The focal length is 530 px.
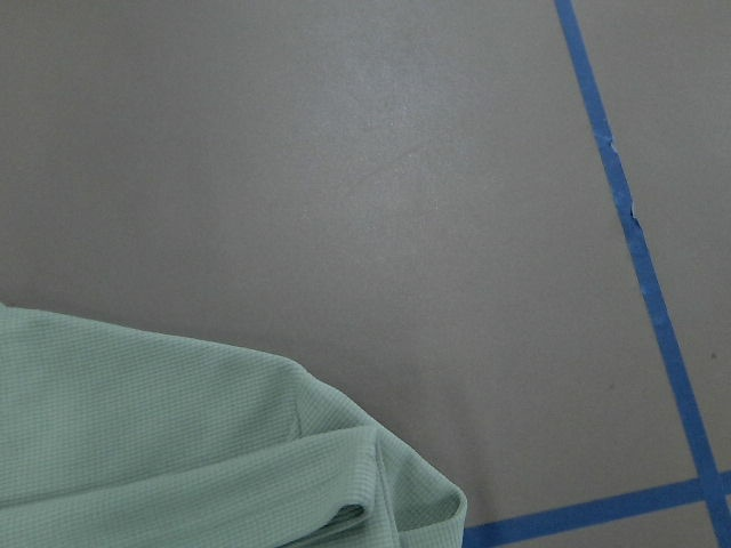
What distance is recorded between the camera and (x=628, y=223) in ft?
0.90

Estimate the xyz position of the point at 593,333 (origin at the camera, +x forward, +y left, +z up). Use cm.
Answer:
(25.8, -11.1, -3.0)

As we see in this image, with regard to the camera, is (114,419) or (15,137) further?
(15,137)

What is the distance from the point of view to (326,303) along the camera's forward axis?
0.25 metres

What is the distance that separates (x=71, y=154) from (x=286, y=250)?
121 millimetres

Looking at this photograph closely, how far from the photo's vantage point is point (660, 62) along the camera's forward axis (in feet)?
0.99

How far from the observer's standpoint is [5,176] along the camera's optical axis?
0.860 ft

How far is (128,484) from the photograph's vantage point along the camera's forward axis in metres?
0.23

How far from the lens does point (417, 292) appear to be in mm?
258

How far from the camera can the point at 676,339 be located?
0.853 ft

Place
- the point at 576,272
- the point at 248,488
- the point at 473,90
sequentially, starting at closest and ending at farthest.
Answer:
the point at 248,488, the point at 576,272, the point at 473,90

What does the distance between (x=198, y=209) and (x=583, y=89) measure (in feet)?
0.72

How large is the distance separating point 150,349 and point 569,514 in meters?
0.20

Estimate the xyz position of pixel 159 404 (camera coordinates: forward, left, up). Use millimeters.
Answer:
(236, 93, -59)

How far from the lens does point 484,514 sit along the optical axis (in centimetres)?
23.4

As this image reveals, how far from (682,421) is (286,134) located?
241mm

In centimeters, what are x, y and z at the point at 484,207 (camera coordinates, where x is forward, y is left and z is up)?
(27.2, -6.1, 3.4)

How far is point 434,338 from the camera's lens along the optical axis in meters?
0.25

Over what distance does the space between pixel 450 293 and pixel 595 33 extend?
180 millimetres

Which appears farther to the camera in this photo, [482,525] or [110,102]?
[110,102]

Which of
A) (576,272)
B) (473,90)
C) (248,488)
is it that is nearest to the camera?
(248,488)

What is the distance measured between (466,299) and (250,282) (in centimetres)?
10.5

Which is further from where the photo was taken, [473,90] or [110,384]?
[473,90]
